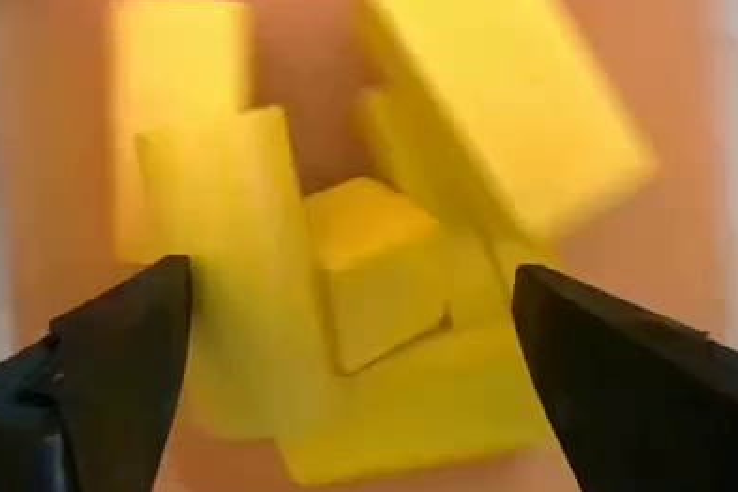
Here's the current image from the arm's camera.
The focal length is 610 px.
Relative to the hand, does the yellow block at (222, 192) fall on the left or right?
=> left
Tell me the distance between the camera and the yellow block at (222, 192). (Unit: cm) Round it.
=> 11 centimetres
